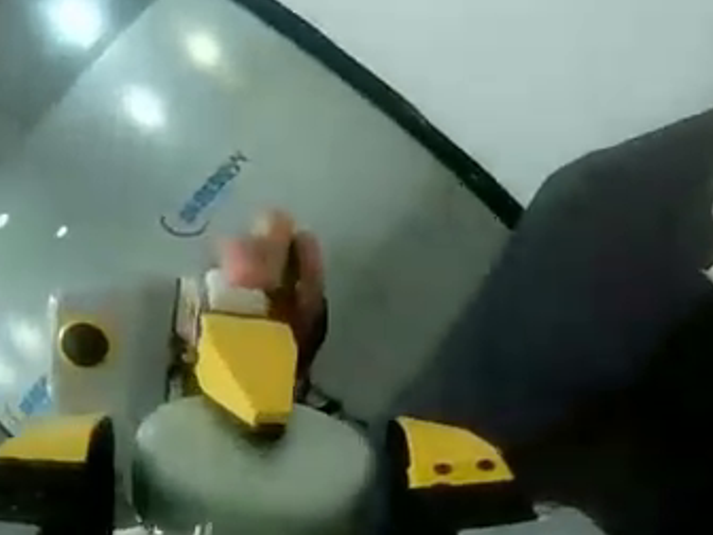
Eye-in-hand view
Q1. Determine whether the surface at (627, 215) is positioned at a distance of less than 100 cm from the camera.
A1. Yes

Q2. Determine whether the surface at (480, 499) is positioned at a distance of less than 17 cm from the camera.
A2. Yes

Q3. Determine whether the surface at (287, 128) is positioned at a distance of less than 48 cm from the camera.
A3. No

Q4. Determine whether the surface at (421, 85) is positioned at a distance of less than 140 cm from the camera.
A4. Yes

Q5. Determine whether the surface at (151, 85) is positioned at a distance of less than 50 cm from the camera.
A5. No

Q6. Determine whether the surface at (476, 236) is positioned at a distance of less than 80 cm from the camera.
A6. No

